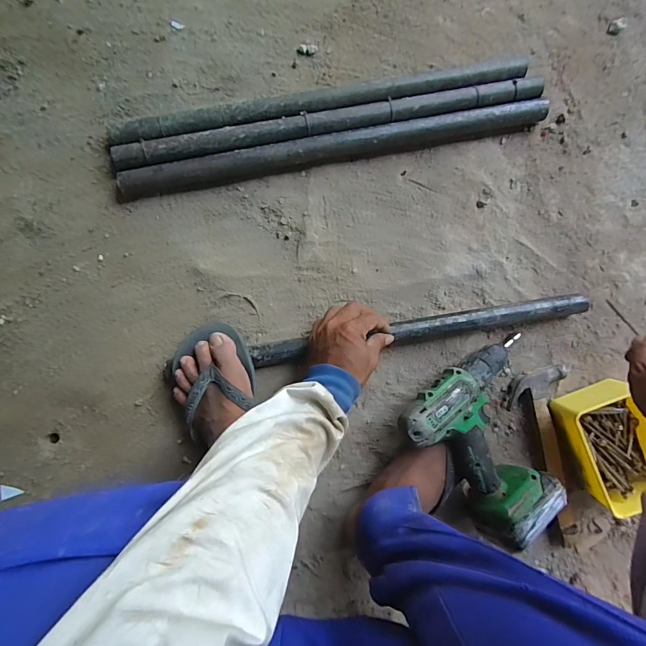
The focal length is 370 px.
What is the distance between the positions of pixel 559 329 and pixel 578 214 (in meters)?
0.173

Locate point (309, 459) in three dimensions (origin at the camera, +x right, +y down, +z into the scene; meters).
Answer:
(-0.013, 0.130, 0.356)

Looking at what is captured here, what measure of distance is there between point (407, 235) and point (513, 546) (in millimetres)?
425

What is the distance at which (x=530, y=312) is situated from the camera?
0.519 m

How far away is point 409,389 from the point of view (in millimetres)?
548

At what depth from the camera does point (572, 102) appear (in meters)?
0.553

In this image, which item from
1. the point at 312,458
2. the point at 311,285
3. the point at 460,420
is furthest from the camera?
the point at 311,285

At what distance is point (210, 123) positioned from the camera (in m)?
0.501

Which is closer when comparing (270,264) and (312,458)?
(312,458)

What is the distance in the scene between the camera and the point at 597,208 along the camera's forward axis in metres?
0.554

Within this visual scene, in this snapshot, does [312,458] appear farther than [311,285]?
No

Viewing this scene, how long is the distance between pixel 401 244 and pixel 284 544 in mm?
407

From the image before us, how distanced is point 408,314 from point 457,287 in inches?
3.35

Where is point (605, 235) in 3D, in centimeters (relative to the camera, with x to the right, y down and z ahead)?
(42.0, -13.0, 55.5)

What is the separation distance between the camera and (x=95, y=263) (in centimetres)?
51.8

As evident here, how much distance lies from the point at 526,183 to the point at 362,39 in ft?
1.044

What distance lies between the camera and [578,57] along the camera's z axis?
1.813 ft

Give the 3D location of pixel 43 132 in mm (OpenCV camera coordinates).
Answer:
(-383, -261, 512)

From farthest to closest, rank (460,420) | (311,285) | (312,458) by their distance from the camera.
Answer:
(311,285), (460,420), (312,458)

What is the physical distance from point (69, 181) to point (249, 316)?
30.7 cm

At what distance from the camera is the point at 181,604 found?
0.751ft

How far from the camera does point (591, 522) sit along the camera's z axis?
0.563 metres

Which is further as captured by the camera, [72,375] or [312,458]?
[72,375]
